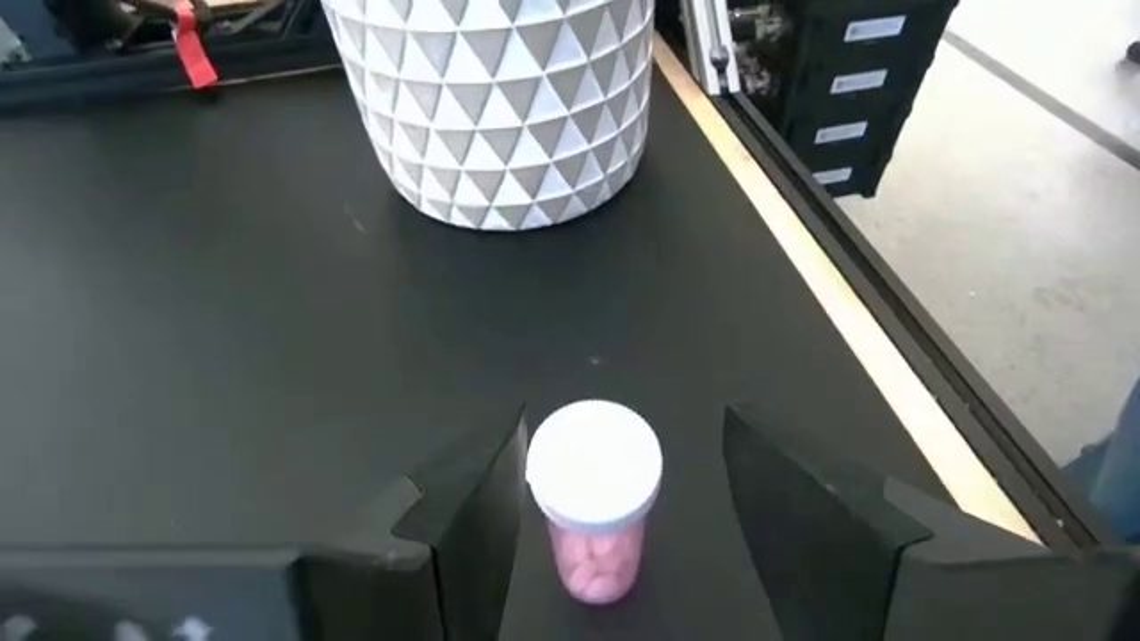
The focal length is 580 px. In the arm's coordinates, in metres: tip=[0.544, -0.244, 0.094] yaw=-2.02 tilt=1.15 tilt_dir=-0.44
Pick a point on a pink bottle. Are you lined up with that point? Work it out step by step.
Pink bottle: pixel (594, 517)
Going straight down, the gripper lands at: (626, 449)
Offset right in the image ≈ -0.006 m
Offset up in the image ≈ -0.012 m
Image right, in the arm's axes = (cos(yaw), sin(yaw)) = (cos(-2.02), sin(-2.02)) = (-0.434, -0.901)
Image up, in the arm's axes = (-sin(yaw), cos(yaw)) = (0.901, -0.434)
Move = offset right × image right + offset up × image up = -0.006 × (-0.434, -0.901) + (-0.012) × (0.901, -0.434) = (-0.008, 0.011) m
Goal = tip + move = (0.544, -0.244) + (-0.008, 0.011) = (0.536, -0.233) m
Length of the move = √((-0.008)² + 0.011²) = 0.014 m
Lined up (within 0.02 m)? 0.014 < 0.02, so yes
